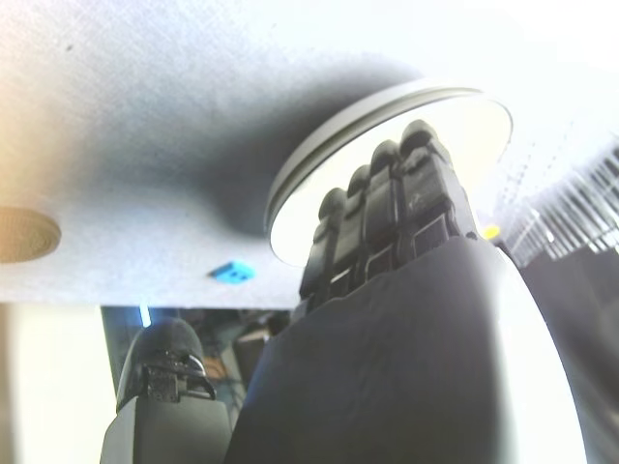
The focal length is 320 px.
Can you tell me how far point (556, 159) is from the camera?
42.3 centimetres

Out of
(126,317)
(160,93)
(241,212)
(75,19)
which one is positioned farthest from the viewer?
(126,317)

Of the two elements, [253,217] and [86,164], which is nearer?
[86,164]

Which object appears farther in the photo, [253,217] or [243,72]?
[253,217]

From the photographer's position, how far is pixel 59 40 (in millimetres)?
102

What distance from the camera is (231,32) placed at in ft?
0.404

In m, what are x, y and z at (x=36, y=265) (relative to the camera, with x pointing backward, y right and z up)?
(-0.197, -0.186, -0.012)

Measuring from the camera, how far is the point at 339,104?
0.180 metres

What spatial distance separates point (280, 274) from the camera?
15.79 inches

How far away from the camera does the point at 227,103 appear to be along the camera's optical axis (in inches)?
5.95

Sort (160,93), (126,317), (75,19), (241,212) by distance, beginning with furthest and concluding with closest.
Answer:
(126,317)
(241,212)
(160,93)
(75,19)

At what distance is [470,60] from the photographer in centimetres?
19.1

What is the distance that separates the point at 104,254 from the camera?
0.717ft

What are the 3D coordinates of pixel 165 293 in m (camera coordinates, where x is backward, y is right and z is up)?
(-0.315, -0.164, -0.046)

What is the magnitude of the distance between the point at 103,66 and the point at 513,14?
0.203 metres

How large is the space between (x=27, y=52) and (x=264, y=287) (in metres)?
0.343

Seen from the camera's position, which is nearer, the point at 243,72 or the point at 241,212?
the point at 243,72

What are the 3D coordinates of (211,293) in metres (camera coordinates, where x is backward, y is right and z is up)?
(-0.364, -0.137, -0.053)

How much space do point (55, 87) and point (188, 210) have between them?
103 mm

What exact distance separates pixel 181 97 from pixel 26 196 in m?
0.092

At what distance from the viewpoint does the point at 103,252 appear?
21.5 cm

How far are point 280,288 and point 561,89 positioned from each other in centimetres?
38.0

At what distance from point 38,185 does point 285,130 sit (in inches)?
4.84
